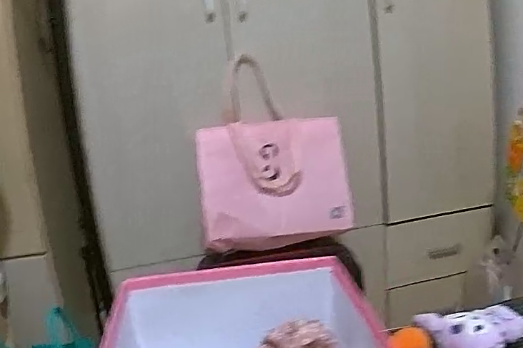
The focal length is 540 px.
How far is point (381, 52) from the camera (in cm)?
121.0
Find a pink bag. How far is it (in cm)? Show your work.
Location: (272, 181)
Endpoints: (264, 76), (281, 246)
Size in pixels = √((281 - 264)² + (246 - 76)²) = 171 px
True size ≈ 38.7 cm
Distance from the camera = focal length · true size / size in pixels = 540 · 38.7 / 171 = 122.2 cm
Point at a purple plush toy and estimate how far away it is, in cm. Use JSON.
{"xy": [470, 339], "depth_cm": 48.9}
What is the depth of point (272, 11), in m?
1.118
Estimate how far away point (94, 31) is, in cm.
103.6
